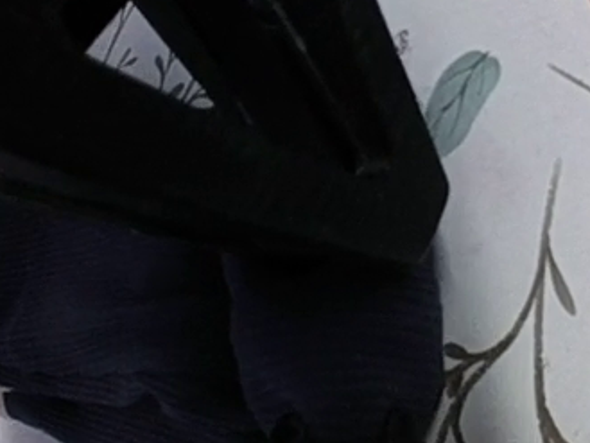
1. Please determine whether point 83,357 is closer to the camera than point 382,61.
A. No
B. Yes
A. No
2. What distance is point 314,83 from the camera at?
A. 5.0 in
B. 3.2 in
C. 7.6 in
B. 3.2 in
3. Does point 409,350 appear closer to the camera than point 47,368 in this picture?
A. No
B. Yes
B. Yes
